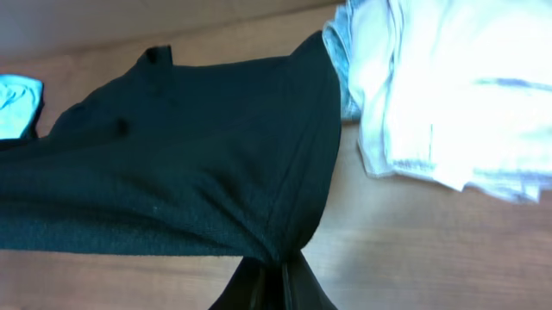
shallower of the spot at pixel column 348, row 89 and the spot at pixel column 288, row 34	the spot at pixel column 348, row 89
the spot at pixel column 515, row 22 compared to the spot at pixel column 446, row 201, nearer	the spot at pixel column 515, row 22
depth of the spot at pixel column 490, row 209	37.2 cm
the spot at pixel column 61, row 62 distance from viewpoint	63.2 cm
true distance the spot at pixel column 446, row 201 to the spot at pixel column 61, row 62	81.3 cm
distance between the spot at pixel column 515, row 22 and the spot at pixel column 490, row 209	23.4 cm
